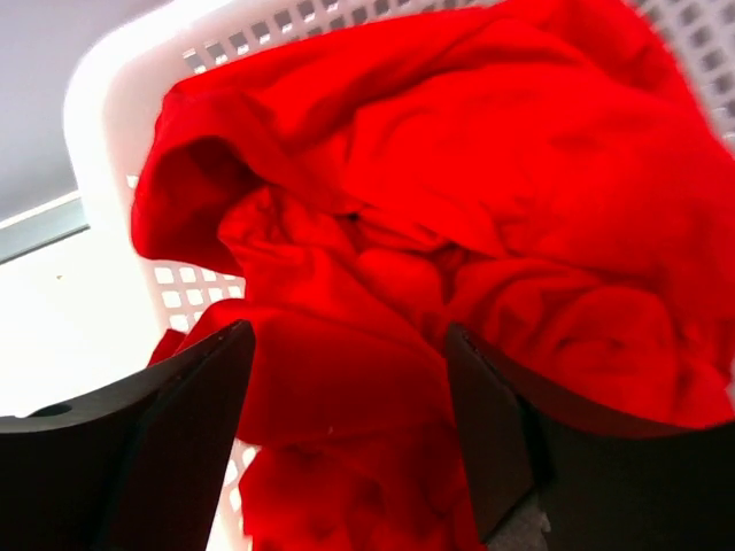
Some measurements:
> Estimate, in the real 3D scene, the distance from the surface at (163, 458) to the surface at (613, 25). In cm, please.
21.7 centimeters.
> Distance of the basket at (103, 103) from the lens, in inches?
6.7 inches.
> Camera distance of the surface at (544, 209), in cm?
19.4 centimeters.
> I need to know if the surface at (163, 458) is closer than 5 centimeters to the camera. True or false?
False.
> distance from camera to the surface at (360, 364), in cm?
15.2 centimeters.
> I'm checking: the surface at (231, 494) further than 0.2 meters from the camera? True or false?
False.
